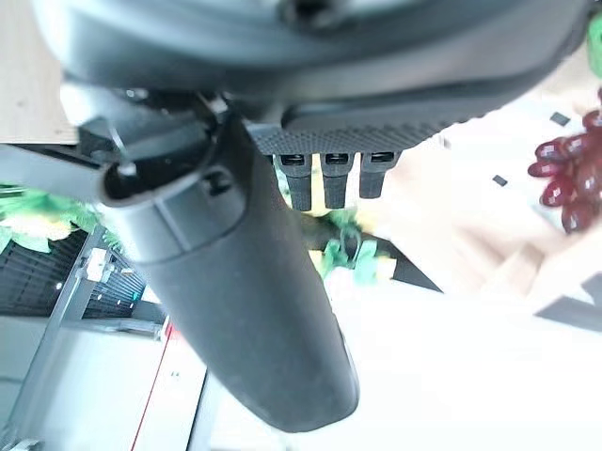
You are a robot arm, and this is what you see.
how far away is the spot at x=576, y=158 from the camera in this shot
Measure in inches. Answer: Its depth is about 7.5 inches.
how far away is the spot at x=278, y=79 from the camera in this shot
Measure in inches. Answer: Its depth is about 2.0 inches.
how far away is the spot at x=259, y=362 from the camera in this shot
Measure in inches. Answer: Its depth is about 2.7 inches.
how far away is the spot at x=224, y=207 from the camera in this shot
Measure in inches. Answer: Its depth is about 2.1 inches.
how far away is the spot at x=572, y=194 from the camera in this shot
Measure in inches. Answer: Its depth is about 8.0 inches.
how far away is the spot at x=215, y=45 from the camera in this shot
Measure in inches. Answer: Its depth is about 1.7 inches.
